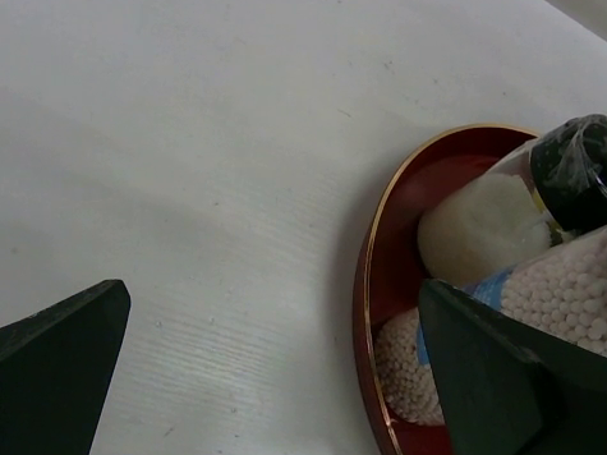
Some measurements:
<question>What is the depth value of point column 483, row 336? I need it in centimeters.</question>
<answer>It's roughly 10.1 cm from the lens.</answer>
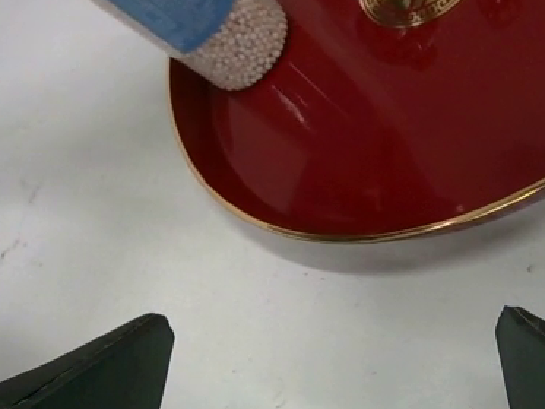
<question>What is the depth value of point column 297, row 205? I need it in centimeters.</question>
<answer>It's roughly 27.4 cm from the lens.</answer>
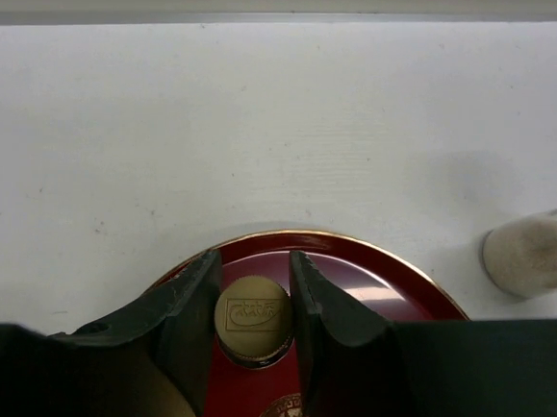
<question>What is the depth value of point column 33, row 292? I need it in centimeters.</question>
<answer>It's roughly 26.7 cm from the lens.</answer>
